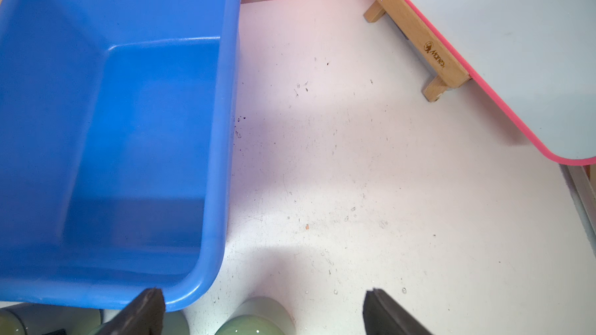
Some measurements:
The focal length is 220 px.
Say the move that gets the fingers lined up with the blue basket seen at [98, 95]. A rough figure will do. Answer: Left: 29 cm and up: 3 cm.
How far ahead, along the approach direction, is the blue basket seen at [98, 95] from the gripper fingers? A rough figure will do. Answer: 33 cm.
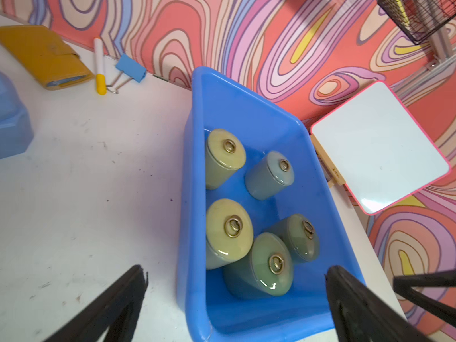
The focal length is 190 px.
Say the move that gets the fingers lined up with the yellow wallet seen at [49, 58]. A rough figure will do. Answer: Left: 30 cm and up: 10 cm.
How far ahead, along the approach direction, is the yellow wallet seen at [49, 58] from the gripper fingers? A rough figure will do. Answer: 28 cm.
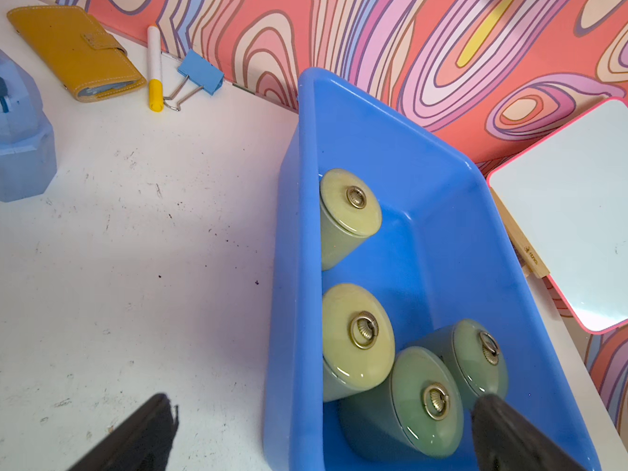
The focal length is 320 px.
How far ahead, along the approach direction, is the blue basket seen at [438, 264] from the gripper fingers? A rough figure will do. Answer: 35 cm.
